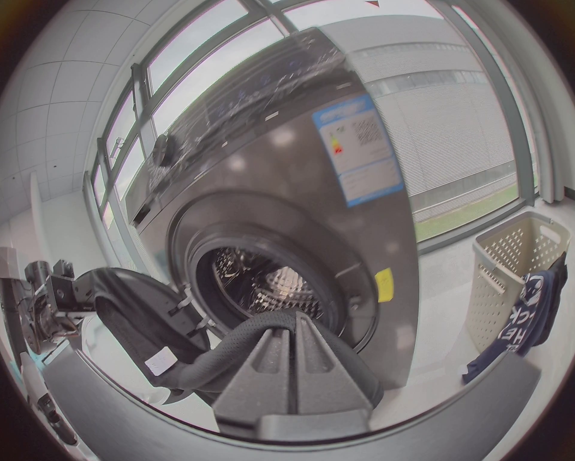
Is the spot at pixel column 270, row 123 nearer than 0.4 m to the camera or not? Yes.
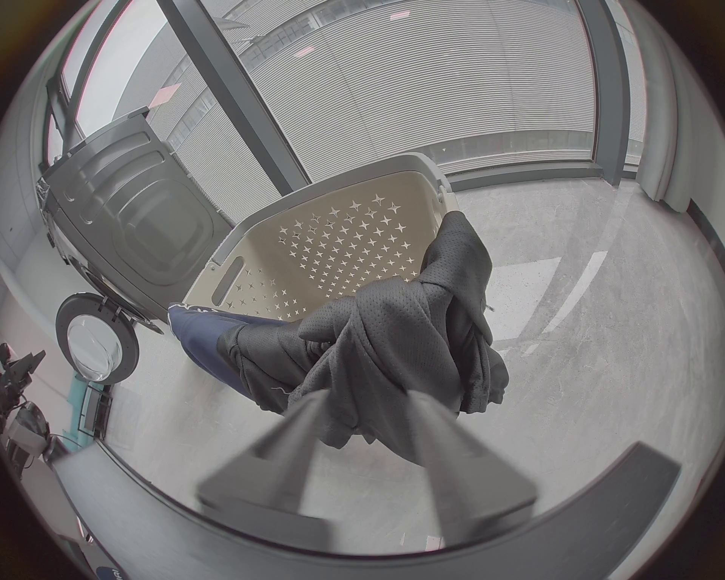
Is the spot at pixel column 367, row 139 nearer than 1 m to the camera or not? Yes.
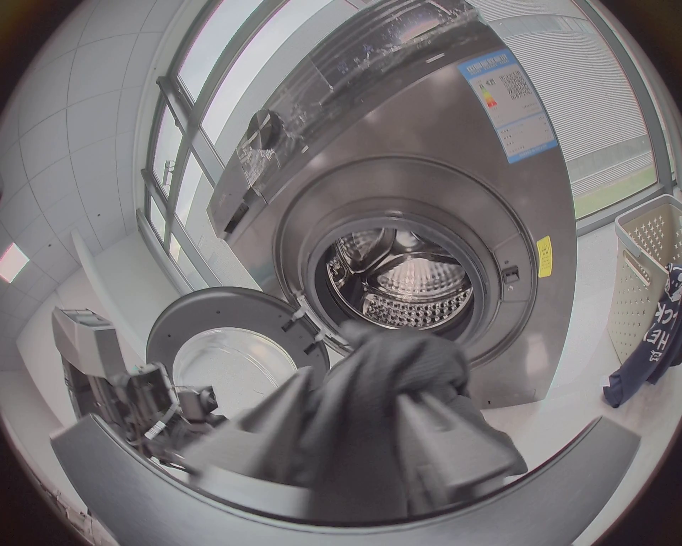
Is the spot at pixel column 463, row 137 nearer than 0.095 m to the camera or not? No.
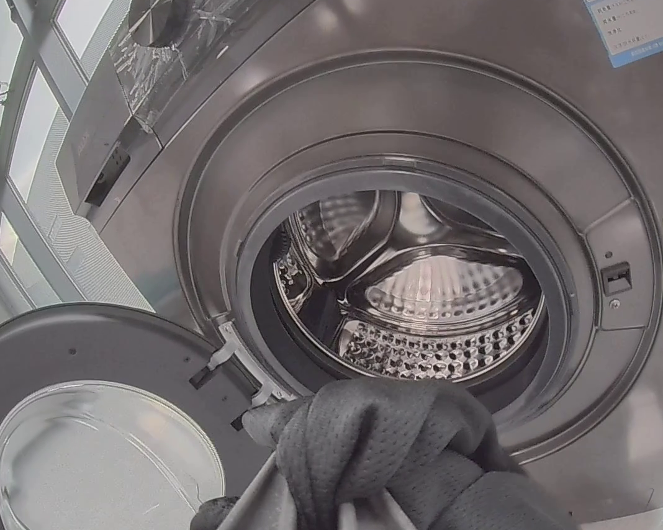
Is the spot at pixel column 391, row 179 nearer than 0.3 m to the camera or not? Yes.
